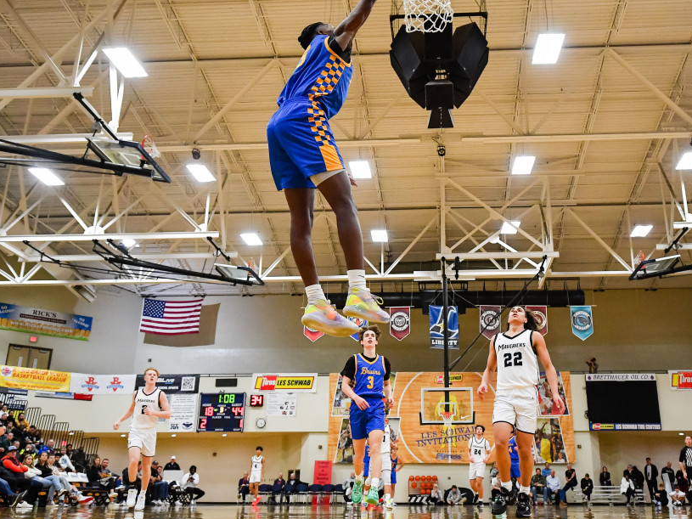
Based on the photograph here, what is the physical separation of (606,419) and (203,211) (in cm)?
1519

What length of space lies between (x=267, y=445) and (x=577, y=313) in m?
12.5

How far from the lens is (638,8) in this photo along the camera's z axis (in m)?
13.1

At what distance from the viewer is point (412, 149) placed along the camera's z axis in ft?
60.8

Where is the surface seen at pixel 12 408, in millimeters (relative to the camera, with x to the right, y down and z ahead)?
(-10475, 4658, 22585)

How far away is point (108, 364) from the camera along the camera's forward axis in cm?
2805

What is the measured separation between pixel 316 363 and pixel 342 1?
58.4 feet

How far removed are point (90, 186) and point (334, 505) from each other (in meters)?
12.0

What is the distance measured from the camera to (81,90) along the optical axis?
10.8 m

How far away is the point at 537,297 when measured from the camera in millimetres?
24160

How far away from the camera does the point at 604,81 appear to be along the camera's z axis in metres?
15.4

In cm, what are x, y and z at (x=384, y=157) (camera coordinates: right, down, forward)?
(108, -285, 1890)

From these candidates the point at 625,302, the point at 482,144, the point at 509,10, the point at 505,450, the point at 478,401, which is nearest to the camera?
the point at 505,450

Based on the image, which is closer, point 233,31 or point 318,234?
point 233,31

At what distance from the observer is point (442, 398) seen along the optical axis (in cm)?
2346

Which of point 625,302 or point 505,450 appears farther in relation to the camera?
point 625,302

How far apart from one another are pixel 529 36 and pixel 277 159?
11.5 metres

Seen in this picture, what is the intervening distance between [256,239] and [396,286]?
8.67 meters

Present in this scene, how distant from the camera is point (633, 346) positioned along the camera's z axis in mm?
27102

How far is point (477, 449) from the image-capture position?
15017 millimetres

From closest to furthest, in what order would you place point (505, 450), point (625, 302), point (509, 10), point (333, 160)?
1. point (333, 160)
2. point (505, 450)
3. point (509, 10)
4. point (625, 302)

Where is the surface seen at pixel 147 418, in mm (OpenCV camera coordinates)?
(-2644, 2118, 9462)

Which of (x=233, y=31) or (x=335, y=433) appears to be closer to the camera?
(x=233, y=31)
